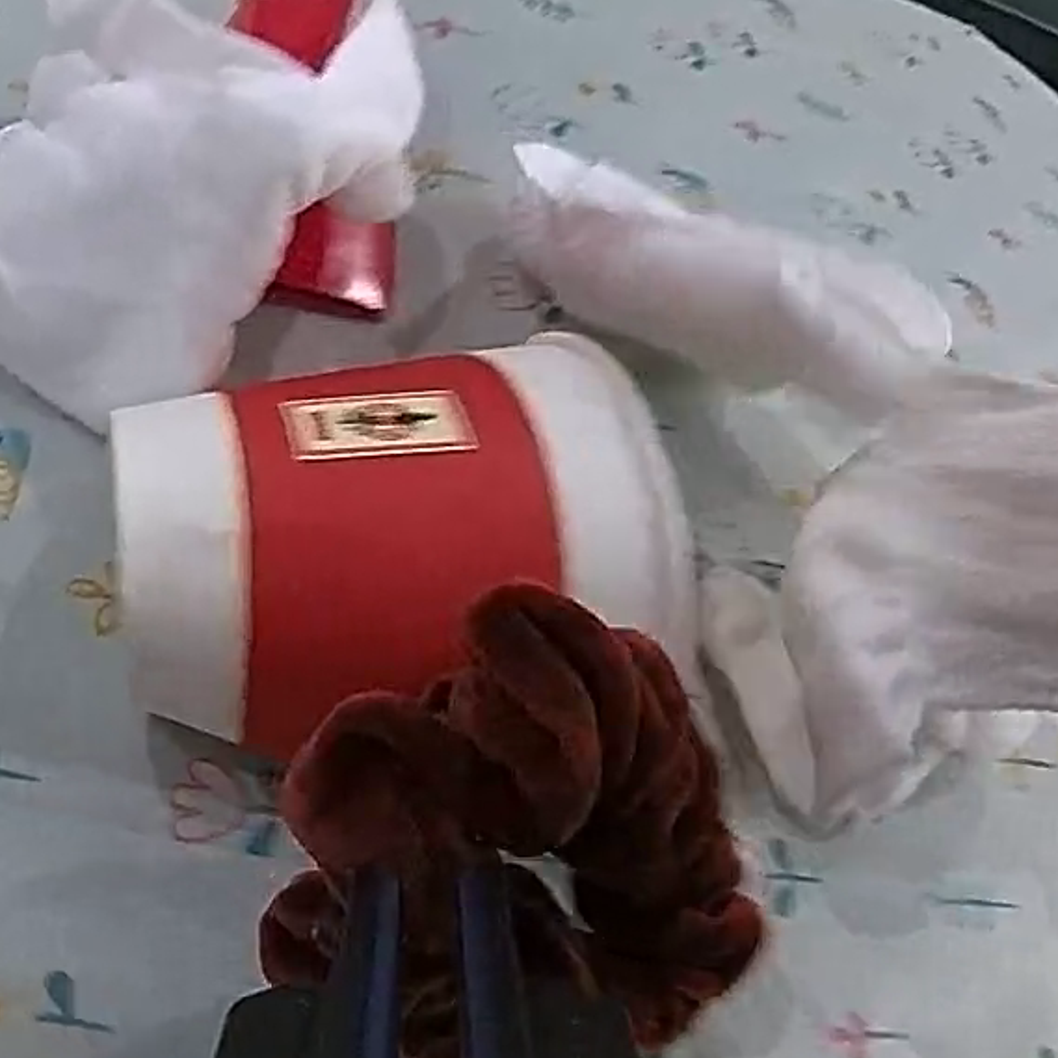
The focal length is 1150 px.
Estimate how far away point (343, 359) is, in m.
0.229
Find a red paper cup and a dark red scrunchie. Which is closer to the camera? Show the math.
Red paper cup: pixel (305, 536), depth ≈ 16.5 cm
Dark red scrunchie: pixel (564, 744), depth ≈ 12.9 cm
Depths: 12.9 < 16.5
Answer: dark red scrunchie
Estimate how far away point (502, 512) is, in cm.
17.3
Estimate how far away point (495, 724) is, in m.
0.130
